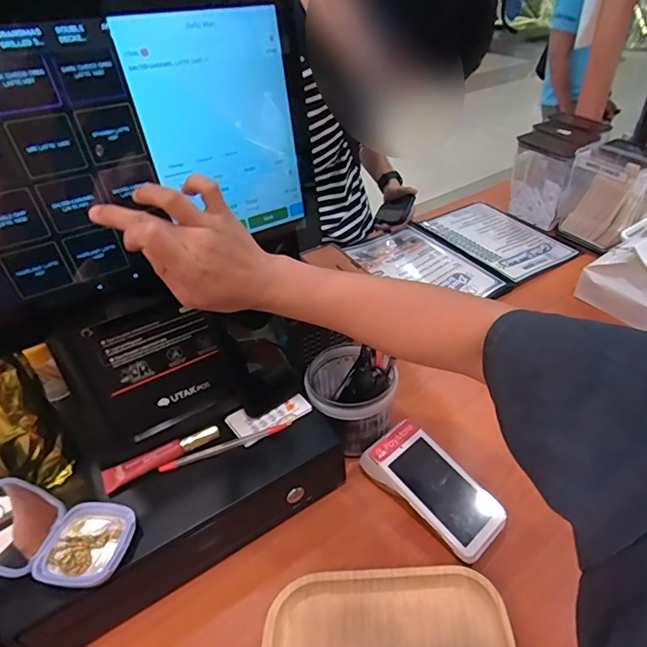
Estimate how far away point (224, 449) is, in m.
0.513
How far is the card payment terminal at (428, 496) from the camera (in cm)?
56.2
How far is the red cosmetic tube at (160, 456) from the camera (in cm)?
50.0
